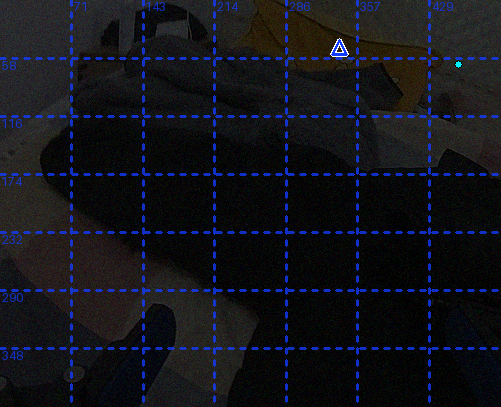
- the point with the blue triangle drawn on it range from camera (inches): 33.8
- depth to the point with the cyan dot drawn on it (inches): 32.6
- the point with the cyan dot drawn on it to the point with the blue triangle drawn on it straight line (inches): 16.5
